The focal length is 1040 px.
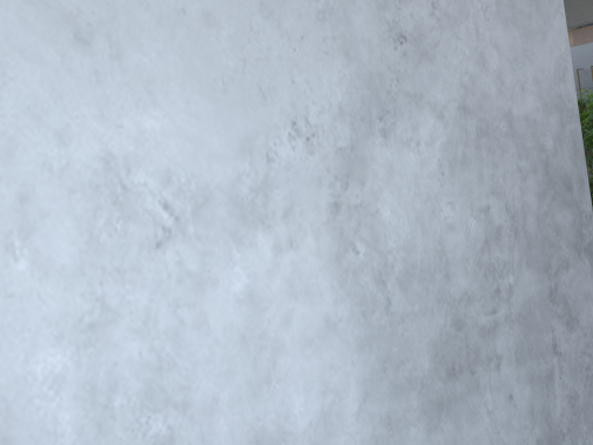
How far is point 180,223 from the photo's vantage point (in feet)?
3.83

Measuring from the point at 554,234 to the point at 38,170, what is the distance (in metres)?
1.02

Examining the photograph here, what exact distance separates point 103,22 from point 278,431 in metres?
0.52

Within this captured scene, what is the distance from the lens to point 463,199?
160 centimetres

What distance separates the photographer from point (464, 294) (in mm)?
1573

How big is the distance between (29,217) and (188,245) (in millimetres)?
213

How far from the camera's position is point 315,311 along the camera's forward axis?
1.32 m

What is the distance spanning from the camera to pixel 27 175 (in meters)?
1.02

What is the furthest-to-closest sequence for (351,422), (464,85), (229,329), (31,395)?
(464,85) → (351,422) → (229,329) → (31,395)

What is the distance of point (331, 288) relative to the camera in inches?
53.2

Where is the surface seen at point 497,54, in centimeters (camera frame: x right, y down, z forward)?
(32, -27, 171)

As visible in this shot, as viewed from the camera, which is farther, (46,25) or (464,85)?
(464,85)

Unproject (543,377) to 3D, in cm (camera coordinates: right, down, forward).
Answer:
(39, 25, 172)

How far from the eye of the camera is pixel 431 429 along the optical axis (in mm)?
1480

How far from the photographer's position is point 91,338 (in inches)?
41.7

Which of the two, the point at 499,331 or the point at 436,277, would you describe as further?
the point at 499,331

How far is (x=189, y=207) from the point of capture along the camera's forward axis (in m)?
1.18

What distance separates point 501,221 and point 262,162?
54 cm

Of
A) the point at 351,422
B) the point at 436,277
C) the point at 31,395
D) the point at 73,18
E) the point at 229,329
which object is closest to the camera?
the point at 31,395

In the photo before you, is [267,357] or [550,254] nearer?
[267,357]

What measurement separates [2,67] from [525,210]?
0.98 m

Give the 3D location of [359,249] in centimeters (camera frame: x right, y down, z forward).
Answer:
(8, 4, 140)

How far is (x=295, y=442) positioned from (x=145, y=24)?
530 millimetres
